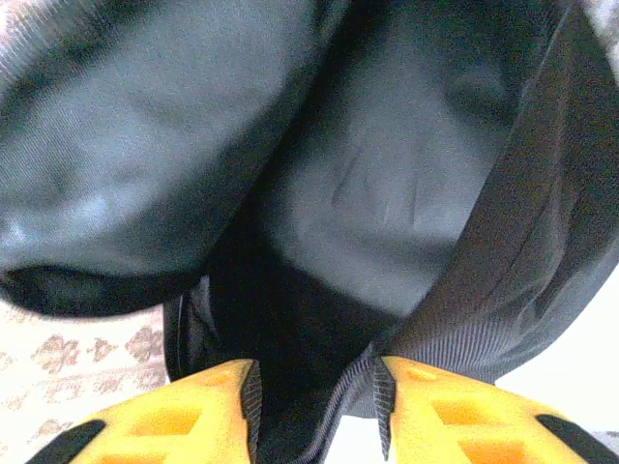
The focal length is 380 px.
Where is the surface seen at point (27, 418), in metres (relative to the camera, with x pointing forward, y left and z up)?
(0.587, 0.447, -0.293)

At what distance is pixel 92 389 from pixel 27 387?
0.09 meters

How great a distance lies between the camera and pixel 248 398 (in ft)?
0.27

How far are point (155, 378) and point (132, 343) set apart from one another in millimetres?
86

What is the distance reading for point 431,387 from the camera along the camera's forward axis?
0.07m

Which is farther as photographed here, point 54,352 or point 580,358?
point 54,352

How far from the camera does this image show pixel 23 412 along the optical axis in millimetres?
583

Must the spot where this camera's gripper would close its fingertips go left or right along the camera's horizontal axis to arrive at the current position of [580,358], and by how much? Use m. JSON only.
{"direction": "right", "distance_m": 0.111}

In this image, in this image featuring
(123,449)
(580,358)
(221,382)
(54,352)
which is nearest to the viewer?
(123,449)

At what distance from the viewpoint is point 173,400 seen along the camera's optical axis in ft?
0.23

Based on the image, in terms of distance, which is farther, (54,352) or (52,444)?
(54,352)

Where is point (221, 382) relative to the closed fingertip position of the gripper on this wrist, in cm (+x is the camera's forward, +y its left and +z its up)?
(-1.6, 2.0, 0.4)

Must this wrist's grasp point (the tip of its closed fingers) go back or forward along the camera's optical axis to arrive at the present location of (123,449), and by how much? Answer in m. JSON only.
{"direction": "back", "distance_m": 0.036}

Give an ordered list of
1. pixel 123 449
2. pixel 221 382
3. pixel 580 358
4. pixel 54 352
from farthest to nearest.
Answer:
pixel 54 352
pixel 580 358
pixel 221 382
pixel 123 449

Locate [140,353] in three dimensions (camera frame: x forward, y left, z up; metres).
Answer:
(0.681, 0.312, -0.221)

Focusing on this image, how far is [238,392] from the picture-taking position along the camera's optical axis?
7.4 centimetres

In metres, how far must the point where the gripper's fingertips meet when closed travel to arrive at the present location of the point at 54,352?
0.67

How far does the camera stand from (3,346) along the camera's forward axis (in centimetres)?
55.9

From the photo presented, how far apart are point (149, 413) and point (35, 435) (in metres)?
0.73

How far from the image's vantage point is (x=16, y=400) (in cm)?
57.7

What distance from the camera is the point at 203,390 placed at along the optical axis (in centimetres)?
7.3

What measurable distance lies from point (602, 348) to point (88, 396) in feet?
2.41

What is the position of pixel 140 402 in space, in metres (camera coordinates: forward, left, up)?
(0.069, 0.032, -0.032)

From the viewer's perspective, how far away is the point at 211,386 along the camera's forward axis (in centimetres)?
7.5

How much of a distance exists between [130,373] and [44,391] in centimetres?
12.7

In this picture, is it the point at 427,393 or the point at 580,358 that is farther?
the point at 580,358

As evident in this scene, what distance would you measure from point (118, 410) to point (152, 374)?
2.373 ft
